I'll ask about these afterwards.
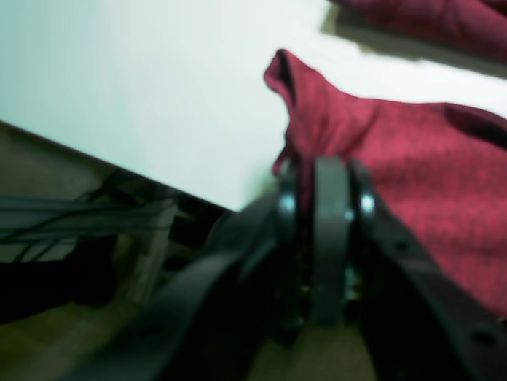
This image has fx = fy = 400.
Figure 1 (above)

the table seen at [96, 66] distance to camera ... 20.6 centimeters
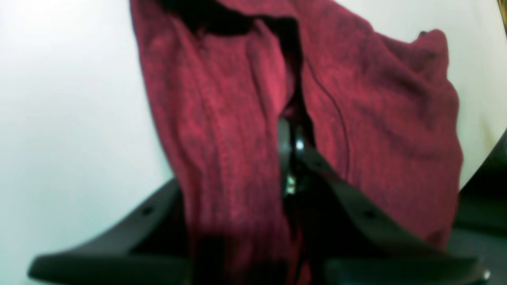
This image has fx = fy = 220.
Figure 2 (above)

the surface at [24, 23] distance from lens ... 6.9 centimeters
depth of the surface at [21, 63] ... 6.9 centimeters
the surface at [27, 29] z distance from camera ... 7.0 centimeters
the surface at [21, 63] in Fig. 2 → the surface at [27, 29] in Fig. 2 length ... 1.2 centimeters
